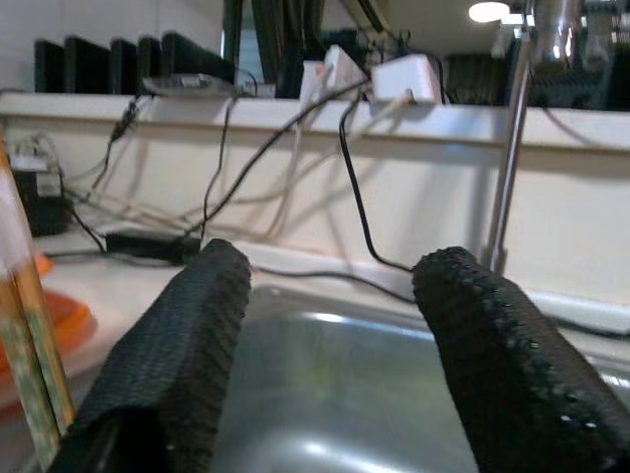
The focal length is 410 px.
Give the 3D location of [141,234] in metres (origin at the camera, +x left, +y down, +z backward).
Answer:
(0.260, -0.002, -0.602)

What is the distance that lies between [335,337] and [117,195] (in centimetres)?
47.1

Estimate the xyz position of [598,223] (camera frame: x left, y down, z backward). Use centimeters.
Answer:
(-30.1, -1.3, -42.8)

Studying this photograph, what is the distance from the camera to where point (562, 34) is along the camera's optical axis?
0.733 ft

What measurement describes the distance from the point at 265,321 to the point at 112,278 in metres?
0.21

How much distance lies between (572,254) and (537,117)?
0.15m

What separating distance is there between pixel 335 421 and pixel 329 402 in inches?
0.86

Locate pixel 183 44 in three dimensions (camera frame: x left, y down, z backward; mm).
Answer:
(214, -313, -653)

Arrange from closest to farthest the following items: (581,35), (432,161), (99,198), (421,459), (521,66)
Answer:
(581,35)
(521,66)
(421,459)
(432,161)
(99,198)

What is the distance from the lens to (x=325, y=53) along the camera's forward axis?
541 millimetres

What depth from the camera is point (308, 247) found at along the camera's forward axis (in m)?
0.56

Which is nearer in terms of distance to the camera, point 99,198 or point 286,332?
point 286,332

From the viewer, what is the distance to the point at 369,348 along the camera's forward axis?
429mm

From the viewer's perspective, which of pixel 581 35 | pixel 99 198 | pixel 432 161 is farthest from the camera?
pixel 99 198

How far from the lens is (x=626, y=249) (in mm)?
423

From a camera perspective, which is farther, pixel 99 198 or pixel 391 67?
pixel 99 198

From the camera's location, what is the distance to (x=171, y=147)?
0.63m

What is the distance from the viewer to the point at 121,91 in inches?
27.72

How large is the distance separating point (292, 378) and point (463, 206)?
27.8 centimetres

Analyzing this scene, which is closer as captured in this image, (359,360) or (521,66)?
(521,66)

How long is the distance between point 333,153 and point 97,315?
0.33 m

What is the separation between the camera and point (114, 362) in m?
0.06

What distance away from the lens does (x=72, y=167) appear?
71.9 centimetres
